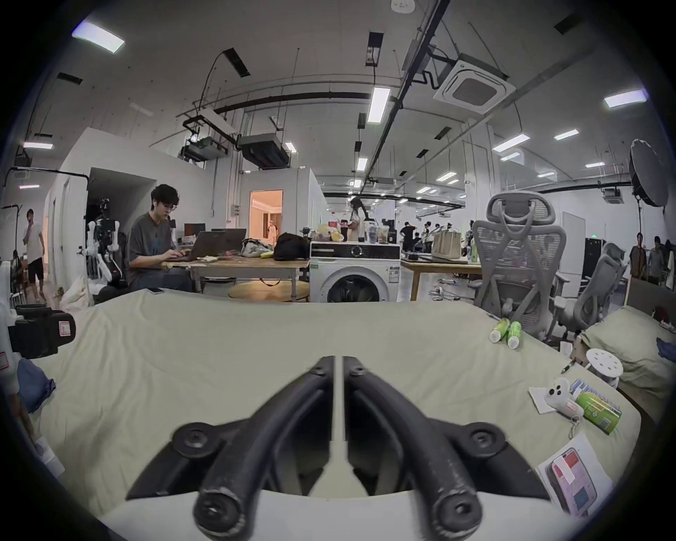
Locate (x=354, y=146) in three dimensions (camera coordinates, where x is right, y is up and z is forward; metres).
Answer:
(0.642, 4.727, 6.665)

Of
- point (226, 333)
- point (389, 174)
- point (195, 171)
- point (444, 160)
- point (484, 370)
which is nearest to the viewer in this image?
point (484, 370)

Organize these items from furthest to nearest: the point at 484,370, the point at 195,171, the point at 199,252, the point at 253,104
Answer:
the point at 195,171, the point at 253,104, the point at 199,252, the point at 484,370

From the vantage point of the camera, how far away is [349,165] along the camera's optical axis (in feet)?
23.933

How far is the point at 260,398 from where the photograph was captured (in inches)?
12.62

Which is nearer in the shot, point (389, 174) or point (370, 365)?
point (370, 365)

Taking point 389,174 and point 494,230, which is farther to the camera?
point 389,174

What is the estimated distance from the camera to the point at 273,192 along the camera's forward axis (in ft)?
19.239

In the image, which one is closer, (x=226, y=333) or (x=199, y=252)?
(x=226, y=333)

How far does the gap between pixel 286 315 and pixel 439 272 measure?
1.012 meters

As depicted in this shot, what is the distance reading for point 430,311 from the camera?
83.9 centimetres

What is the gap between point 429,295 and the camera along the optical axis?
3.114 m

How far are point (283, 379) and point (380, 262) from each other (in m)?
0.990

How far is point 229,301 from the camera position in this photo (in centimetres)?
89.0

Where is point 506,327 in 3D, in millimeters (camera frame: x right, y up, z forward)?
(624, -208, 548)

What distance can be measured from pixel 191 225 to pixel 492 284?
5748mm

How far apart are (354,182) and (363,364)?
8.050 meters

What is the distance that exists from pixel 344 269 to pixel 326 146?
724.4cm

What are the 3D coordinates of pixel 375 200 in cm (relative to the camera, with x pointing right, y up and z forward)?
(153.0, 283.5, 773.4)

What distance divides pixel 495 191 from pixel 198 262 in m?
7.284

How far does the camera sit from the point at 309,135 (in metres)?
6.140

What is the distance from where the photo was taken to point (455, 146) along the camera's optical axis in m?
5.367

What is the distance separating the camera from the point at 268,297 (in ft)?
4.724
